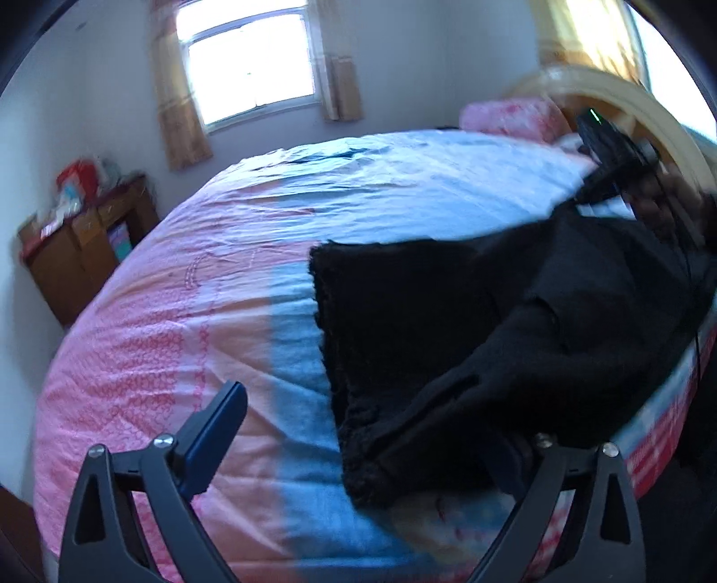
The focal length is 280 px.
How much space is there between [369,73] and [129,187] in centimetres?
209.7

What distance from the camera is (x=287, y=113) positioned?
1.751m

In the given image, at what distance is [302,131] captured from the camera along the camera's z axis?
73.48 inches

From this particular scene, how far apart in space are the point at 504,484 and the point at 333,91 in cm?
230.3

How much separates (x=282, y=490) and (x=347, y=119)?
2.278m

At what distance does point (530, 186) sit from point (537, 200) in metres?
0.089

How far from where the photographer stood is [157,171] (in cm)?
167.1

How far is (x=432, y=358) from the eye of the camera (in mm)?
145

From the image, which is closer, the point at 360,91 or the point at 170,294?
the point at 170,294

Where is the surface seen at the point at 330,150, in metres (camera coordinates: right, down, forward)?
(-0.068, -0.537, 0.835)

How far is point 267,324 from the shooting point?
18.3 cm

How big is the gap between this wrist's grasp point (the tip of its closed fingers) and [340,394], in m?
0.015

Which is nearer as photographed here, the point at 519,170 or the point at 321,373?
the point at 321,373

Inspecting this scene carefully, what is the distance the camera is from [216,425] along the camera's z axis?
0.263 feet

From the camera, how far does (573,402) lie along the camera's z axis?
0.068 meters

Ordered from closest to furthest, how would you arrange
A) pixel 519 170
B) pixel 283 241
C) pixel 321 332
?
1. pixel 321 332
2. pixel 283 241
3. pixel 519 170

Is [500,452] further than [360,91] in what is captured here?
No

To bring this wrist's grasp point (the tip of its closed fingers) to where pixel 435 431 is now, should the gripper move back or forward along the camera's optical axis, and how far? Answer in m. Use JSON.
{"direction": "back", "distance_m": 0.040}

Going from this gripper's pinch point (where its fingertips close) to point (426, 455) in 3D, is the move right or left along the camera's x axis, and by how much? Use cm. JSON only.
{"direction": "right", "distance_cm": 3.0}

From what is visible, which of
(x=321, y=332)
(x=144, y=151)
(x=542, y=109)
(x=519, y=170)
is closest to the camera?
(x=321, y=332)

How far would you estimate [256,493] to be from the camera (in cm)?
10.5

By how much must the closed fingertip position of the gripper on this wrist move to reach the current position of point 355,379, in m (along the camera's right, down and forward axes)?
(0.003, 0.003, 0.010)

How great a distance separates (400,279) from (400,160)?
50.6 cm

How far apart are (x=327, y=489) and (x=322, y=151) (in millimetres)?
966

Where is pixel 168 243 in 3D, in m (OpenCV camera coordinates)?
(-0.237, -0.083, 0.295)

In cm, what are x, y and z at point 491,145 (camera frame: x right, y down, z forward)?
(49.4, -56.4, 74.4)

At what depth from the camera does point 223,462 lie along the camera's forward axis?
0.380 feet
